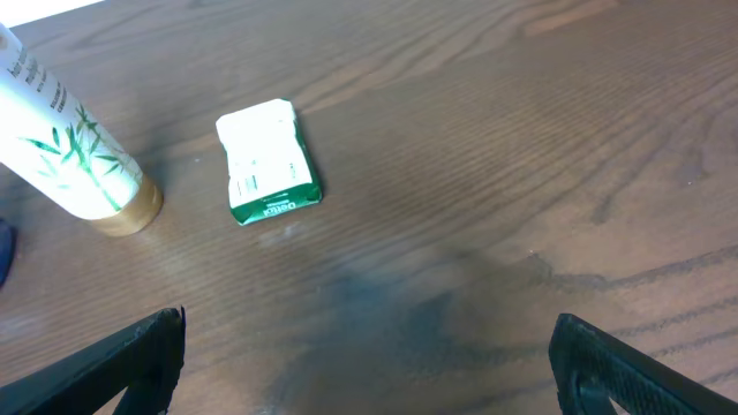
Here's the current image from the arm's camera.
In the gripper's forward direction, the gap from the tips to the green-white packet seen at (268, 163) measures 16.1 centimeters.
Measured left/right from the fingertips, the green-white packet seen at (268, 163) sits 6.5 centimeters to the left.
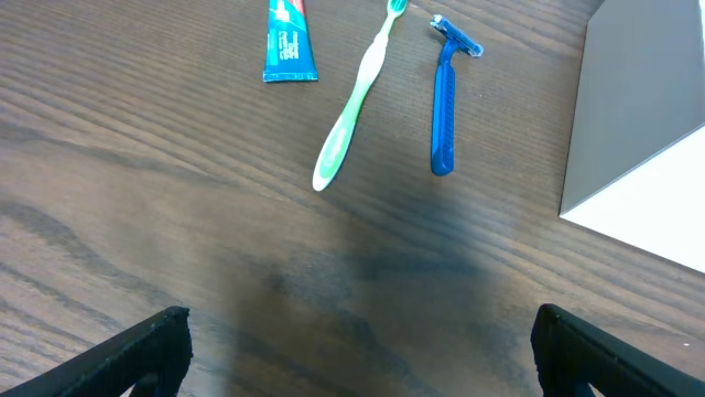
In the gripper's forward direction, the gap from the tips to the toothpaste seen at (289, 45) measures 18.8 centimeters.
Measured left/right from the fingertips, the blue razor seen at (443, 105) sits 5.8 centimeters to the right.
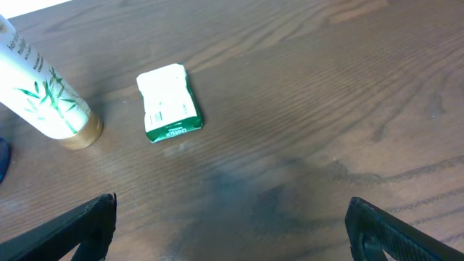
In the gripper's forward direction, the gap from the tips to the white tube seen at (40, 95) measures 11.6 centimeters.
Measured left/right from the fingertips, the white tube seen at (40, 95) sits 16.0 centimeters to the left.
